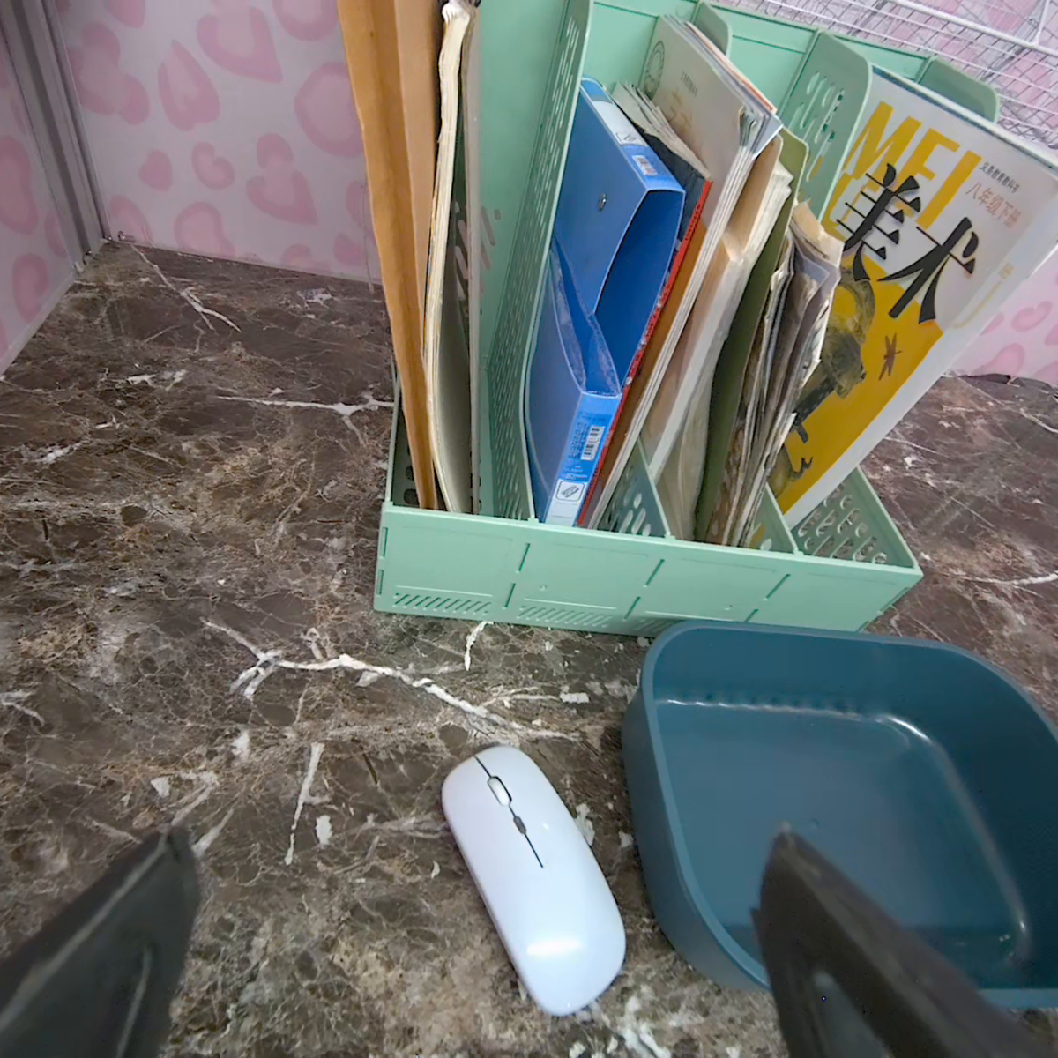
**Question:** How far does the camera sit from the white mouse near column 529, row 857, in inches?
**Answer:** 11.0in

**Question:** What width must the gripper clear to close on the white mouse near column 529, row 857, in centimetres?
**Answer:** 5.5cm

